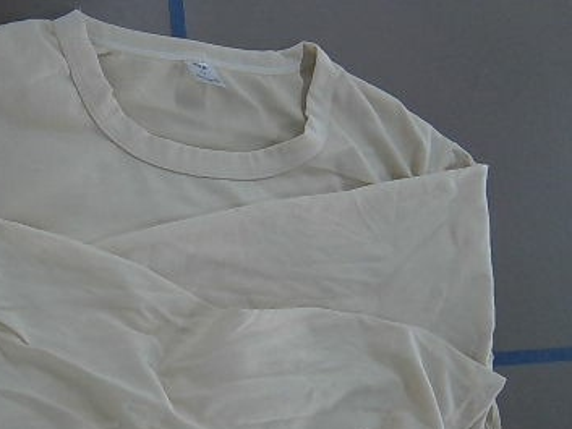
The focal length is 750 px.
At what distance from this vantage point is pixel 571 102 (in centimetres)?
65.8

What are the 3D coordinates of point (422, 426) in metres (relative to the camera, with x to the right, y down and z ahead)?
(0.080, 0.125, 0.447)

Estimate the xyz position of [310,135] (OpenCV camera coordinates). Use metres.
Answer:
(0.015, -0.050, 0.483)

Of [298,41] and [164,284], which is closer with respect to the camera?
[164,284]

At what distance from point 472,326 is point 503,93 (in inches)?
8.22

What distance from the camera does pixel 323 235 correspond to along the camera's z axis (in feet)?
1.545

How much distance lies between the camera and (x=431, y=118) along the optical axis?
1.847ft

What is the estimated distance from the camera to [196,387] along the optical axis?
14.89 inches

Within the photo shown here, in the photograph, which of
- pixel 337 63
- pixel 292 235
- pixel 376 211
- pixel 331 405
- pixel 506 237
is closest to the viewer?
pixel 331 405

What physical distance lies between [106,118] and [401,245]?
0.681ft

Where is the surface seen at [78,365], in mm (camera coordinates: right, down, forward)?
(-98, 72, 347)

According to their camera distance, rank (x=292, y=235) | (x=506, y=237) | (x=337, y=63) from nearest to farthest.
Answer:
(x=292, y=235)
(x=337, y=63)
(x=506, y=237)

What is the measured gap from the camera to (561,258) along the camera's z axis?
59.5cm

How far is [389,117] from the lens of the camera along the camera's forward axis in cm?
53.0

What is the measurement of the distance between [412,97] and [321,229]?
14.4cm

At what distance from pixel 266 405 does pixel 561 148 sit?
0.367 meters

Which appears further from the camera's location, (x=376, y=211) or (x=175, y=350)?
(x=376, y=211)

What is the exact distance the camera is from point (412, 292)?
492mm

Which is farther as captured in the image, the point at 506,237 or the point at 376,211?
the point at 506,237

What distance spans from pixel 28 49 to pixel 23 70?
12 mm

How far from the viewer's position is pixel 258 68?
48.7cm

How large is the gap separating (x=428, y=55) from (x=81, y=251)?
1.050 ft

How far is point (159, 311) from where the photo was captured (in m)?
0.393
